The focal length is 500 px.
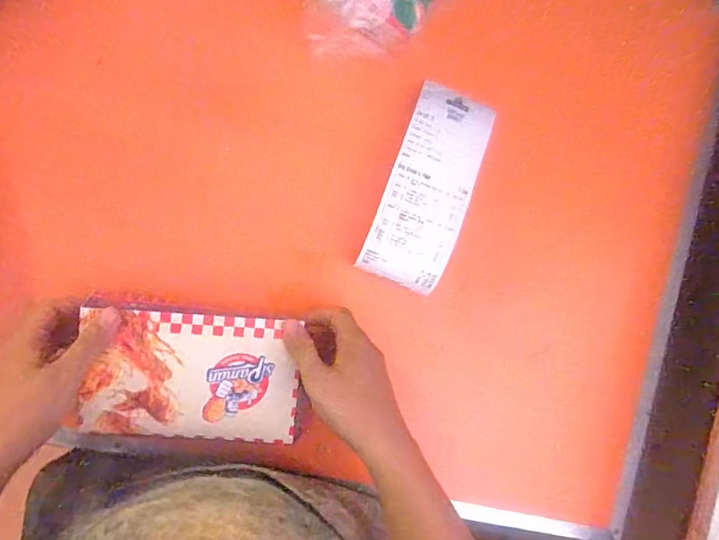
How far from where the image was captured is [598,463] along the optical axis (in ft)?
1.92

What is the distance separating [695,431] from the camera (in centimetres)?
48.4

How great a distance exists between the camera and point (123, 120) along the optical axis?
53.5cm

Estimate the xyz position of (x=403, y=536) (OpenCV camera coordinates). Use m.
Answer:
(0.033, 0.201, 0.376)

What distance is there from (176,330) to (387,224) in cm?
20.5

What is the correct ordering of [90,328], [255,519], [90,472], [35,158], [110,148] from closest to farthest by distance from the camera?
[255,519]
[90,328]
[90,472]
[35,158]
[110,148]

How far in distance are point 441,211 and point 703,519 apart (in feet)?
1.23

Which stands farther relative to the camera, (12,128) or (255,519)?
(12,128)

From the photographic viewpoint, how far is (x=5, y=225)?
0.48 metres

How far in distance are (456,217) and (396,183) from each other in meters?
0.07

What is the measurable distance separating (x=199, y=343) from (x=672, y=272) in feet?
1.63

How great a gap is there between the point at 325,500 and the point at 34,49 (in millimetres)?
481

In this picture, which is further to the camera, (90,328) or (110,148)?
(110,148)

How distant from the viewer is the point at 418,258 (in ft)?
1.53

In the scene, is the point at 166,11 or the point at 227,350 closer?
the point at 227,350

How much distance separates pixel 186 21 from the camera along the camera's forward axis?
539 mm

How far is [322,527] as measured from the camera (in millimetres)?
384

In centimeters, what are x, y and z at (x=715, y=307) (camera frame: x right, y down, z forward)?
(35.1, 3.7, 49.2)

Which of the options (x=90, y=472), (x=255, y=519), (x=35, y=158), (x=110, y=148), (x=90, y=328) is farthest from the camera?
(x=110, y=148)

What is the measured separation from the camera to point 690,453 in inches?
19.07

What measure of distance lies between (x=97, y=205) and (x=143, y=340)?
22.0cm

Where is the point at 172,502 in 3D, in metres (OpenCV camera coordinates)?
(-0.132, 0.164, 0.353)

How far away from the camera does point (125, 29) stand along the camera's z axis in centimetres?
50.0
